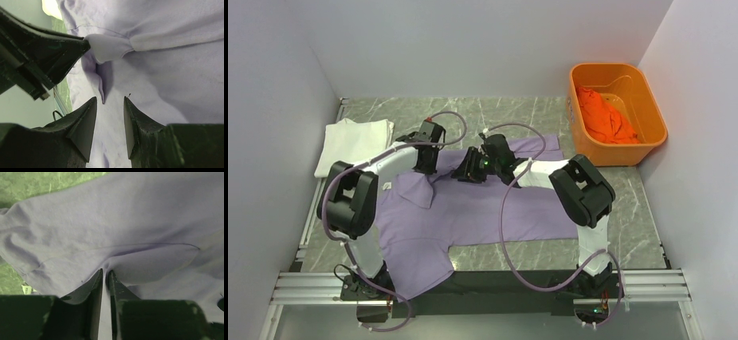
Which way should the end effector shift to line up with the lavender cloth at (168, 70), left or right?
right

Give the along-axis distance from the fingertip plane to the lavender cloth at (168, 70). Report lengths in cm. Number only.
2.1

